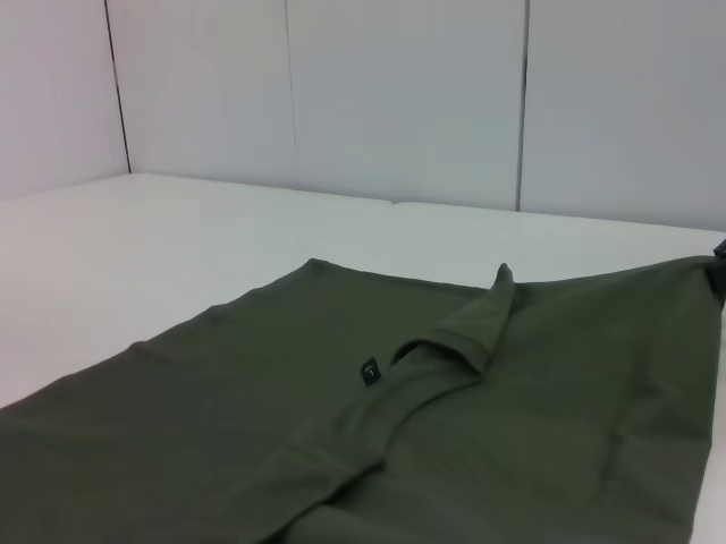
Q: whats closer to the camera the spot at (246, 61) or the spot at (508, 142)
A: the spot at (508, 142)
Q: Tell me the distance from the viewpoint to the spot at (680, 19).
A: approx. 79.9 centimeters
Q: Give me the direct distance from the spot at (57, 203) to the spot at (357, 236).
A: approx. 53.2 centimeters
